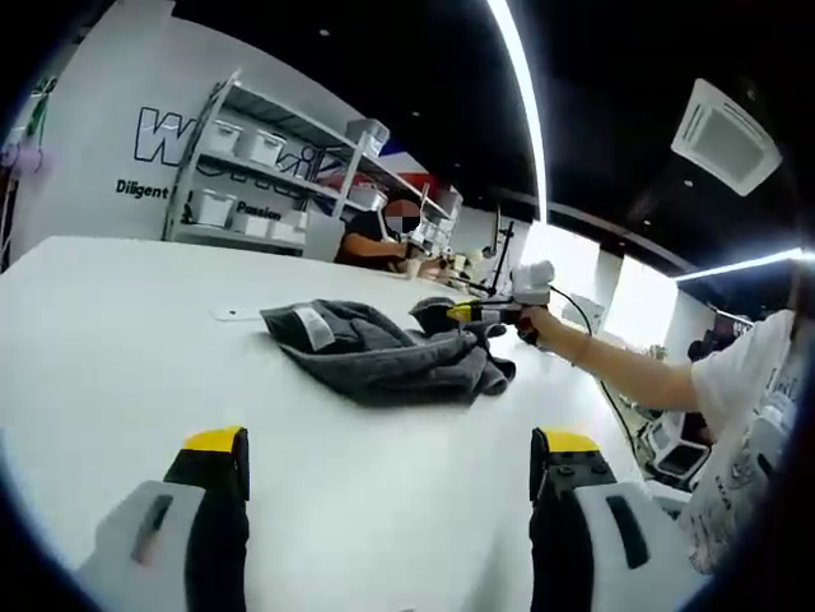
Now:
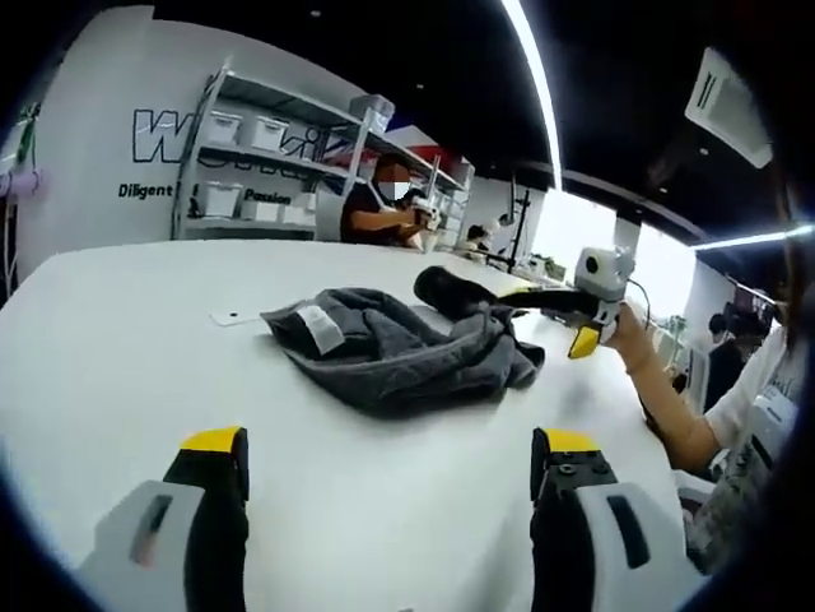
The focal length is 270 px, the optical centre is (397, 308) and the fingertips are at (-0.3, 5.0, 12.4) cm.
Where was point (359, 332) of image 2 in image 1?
[348, 335]
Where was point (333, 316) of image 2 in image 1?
[325, 319]
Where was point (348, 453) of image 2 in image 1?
[340, 442]
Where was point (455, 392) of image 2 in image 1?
[433, 388]
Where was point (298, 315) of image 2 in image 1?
[295, 314]
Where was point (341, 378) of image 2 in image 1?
[333, 367]
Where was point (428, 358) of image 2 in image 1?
[408, 354]
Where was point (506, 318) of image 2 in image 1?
[481, 333]
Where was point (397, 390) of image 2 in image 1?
[383, 379]
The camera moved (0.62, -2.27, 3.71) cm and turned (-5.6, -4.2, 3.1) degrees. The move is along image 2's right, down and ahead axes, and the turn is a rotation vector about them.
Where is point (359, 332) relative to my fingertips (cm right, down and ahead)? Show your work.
In image 1: (348, 335)
Lens distortion: small
Corrected for the turn = (348, 335) rotated by (5.6, 4.2, -3.1) degrees = (369, 310)
Shift in y = 310 - 332 = -22 px
Pixels from centre = 310 - 308 = 2 px
Depth = (focal length * move down - pixels from centre * move ahead) / shift = (270 * (-2.27) - 2 * 3.71) / (-22) = (-612.9 - 7.42) / (-22) = -620.32 / (-22) = 28.2 cm
Right of the camera = (x - centre x) * depth / focal length = (359 - 397) * 28.2 / 270 = -4.0 cm
Down from the camera = (y - centre y) * depth / focal length = (332 - 308) * 28.2 / 270 = 2.5 cm
From the fingertips = (right, down, depth) - fingertips = (-4.0, 2.5, 28.2) - (-0.3, 5.0, 12.4) = (-3.7, -2.5, 15.8) cm
If I closed now, would that point be between the fingertips? no
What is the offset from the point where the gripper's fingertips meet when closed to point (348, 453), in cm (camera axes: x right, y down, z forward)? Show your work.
In image 1: (340, 442)
Lens distortion: too large to triangulate
Depth ~ 16.5 cm
Right of the camera ~ -3.4 cm
Down from the camera ~ 10.0 cm
From the fingertips = (right, down, depth) - fingertips = (-3.4, 10.0, 16.5) - (-0.3, 5.0, 12.4) = (-3.1, 5.0, 4.1) cm
If I closed now, would that point be between the fingertips? no
